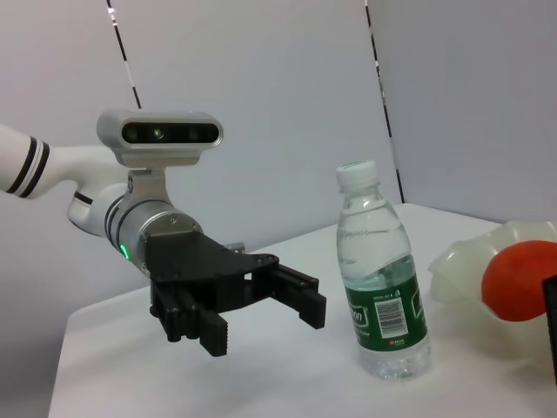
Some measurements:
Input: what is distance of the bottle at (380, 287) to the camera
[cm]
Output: It's 40.8 centimetres away.
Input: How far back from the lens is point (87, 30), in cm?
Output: Depth: 78.5 centimetres.
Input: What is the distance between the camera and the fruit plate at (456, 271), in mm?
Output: The depth is 512 millimetres.
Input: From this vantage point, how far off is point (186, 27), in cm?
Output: About 82.3 centimetres.
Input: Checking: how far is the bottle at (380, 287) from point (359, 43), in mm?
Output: Roughly 603 millimetres in a straight line.
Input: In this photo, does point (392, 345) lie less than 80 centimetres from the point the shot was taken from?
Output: Yes
